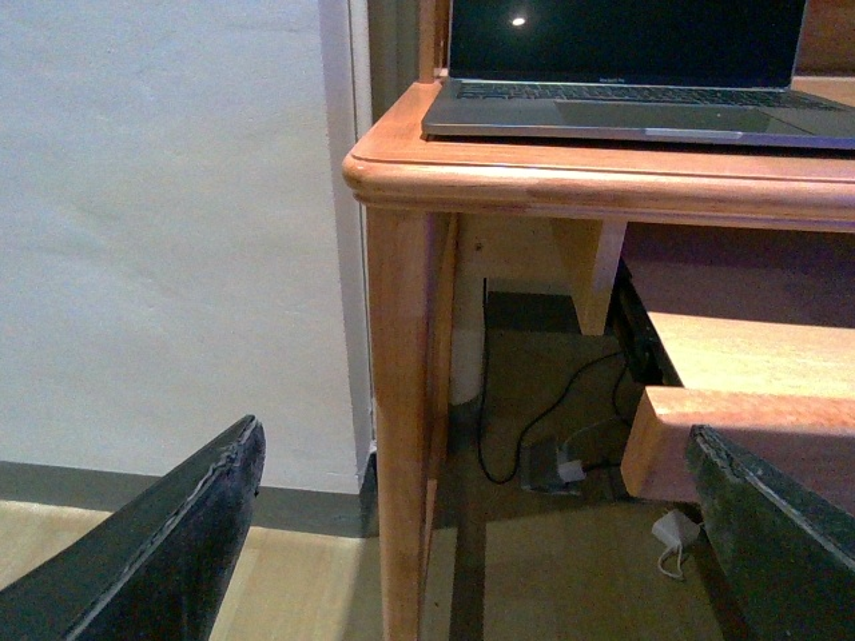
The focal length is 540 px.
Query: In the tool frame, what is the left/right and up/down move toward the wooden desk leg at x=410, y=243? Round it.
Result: Left by 1 inch; down by 2 inches.
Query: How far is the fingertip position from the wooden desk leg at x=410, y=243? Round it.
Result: 9 inches.
